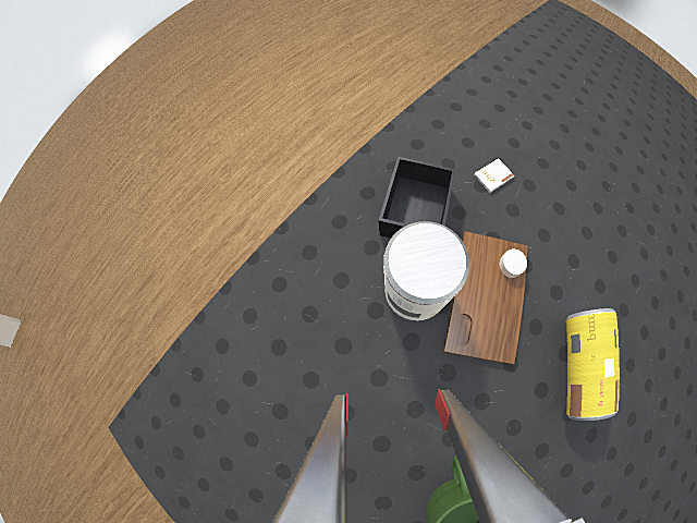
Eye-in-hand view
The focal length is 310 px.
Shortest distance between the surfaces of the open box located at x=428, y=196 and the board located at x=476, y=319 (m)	0.028m
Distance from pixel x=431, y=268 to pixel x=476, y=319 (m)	0.124m
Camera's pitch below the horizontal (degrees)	70°
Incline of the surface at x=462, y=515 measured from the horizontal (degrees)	0°
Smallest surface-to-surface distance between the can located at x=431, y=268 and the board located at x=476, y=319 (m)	0.008m
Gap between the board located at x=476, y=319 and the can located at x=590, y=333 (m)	0.058m
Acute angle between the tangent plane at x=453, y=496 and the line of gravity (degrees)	1°
